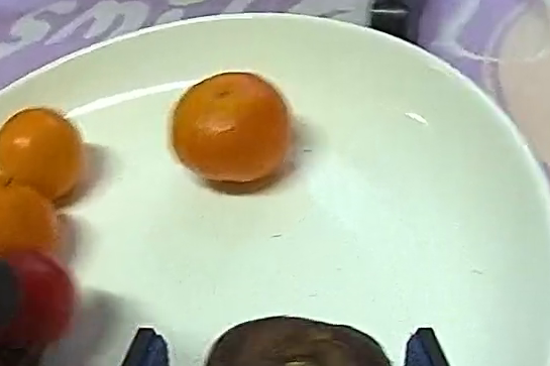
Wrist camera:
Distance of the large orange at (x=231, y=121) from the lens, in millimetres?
207
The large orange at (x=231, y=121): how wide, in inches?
1.6
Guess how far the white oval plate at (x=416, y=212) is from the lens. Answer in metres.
0.197
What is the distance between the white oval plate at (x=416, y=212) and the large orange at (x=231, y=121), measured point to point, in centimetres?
6.8
